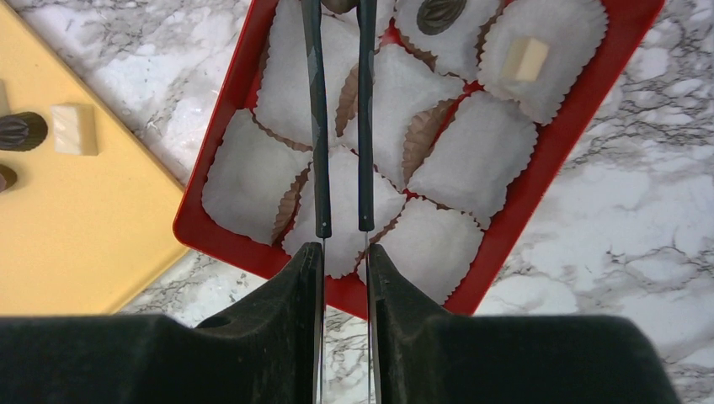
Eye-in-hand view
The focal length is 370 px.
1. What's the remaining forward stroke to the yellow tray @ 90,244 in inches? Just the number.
3.1
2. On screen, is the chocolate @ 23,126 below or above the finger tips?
above
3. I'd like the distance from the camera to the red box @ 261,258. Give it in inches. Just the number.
9.8
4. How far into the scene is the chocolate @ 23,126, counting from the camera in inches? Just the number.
9.7
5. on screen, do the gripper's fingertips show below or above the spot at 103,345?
above
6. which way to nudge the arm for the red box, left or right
left
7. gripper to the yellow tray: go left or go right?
left
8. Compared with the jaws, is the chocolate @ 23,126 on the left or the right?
left
